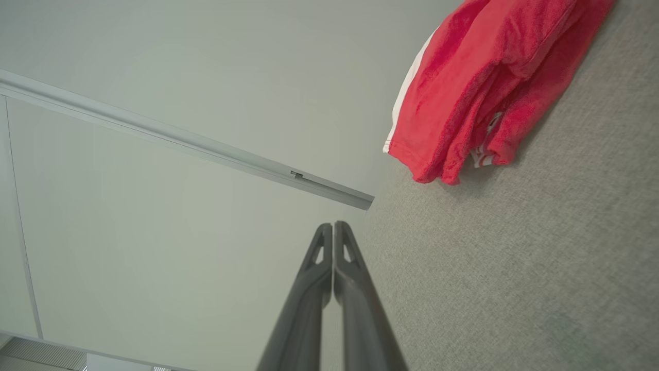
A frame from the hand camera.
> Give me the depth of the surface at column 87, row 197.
about 72.0 centimeters
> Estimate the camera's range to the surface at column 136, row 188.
about 72.1 centimeters
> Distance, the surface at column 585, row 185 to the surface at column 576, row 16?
about 11.7 centimeters
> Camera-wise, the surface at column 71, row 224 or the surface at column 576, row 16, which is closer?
the surface at column 576, row 16
